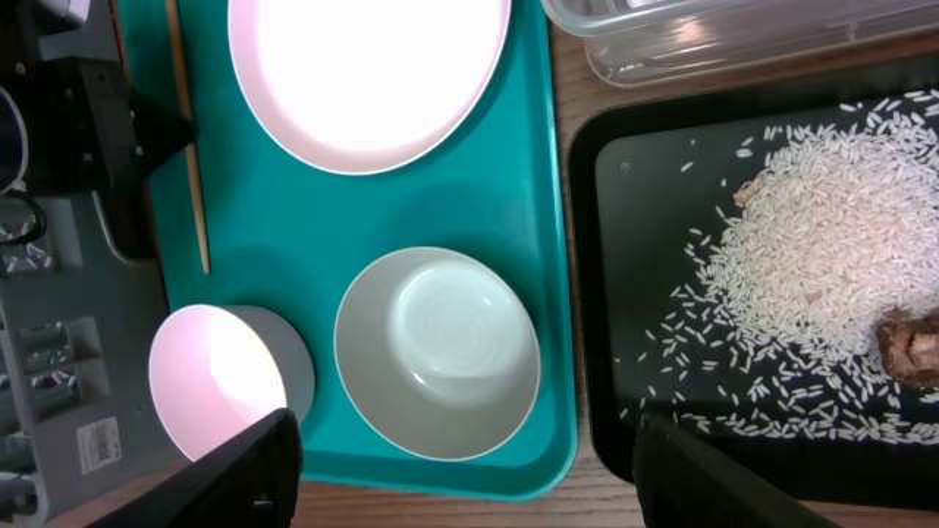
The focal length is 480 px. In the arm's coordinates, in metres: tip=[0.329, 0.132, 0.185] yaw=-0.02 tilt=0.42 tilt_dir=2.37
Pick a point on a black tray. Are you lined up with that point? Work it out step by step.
Black tray: pixel (872, 474)
Where the gripper would land: (568, 280)
Error right in the picture ≈ 0.153 m
Error up in the picture ≈ -0.091 m
Picture right, in the arm's axes = (cos(yaw), sin(yaw)) = (cos(-0.02), sin(-0.02)) = (1.000, -0.020)
Picture up, in the arm's axes = (-sin(yaw), cos(yaw)) = (0.020, 1.000)
Move = error right × picture right + error up × picture up = 0.153 × (1.000, -0.020) + (-0.091) × (0.020, 1.000) = (0.151, -0.094) m
Target = tip + move = (0.329, 0.132) + (0.151, -0.094) = (0.480, 0.038) m
Distance to move = √(0.151² + (-0.094)²) = 0.178 m
Lined up (within 0.02 m)? 0.178 ≥ 0.02, so no
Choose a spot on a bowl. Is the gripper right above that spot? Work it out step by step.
Bowl: pixel (437, 354)
Where the gripper would land: (568, 280)
Error right in the picture ≈ -0.081 m
Error up in the picture ≈ -0.055 m
Picture right, in the arm's axes = (cos(yaw), sin(yaw)) = (cos(-0.02), sin(-0.02)) = (1.000, -0.020)
Picture up, in the arm's axes = (-sin(yaw), cos(yaw)) = (0.020, 1.000)
Move = error right × picture right + error up × picture up = -0.081 × (1.000, -0.020) + (-0.055) × (0.020, 1.000) = (-0.082, -0.053) m
Target = tip + move = (0.329, 0.132) + (-0.082, -0.053) = (0.247, 0.079) m
Distance to move = √((-0.082)² + (-0.053)²) = 0.098 m
Lined up (within 0.02 m)? 0.098 ≥ 0.02, so no
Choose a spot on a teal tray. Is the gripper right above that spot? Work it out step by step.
Teal tray: pixel (304, 222)
Where the gripper would land: (568, 280)
Error right in the picture ≈ -0.184 m
Error up in the picture ≈ 0.027 m
Picture right, in the arm's axes = (cos(yaw), sin(yaw)) = (cos(-0.02), sin(-0.02)) = (1.000, -0.020)
Picture up, in the arm's axes = (-sin(yaw), cos(yaw)) = (0.020, 1.000)
Move = error right × picture right + error up × picture up = -0.184 × (1.000, -0.020) + 0.027 × (0.020, 1.000) = (-0.183, 0.031) m
Target = tip + move = (0.329, 0.132) + (-0.183, 0.031) = (0.146, 0.163) m
Distance to move = √((-0.183)² + 0.031²) = 0.186 m
Lined up (within 0.02 m)? 0.186 ≥ 0.02, so no
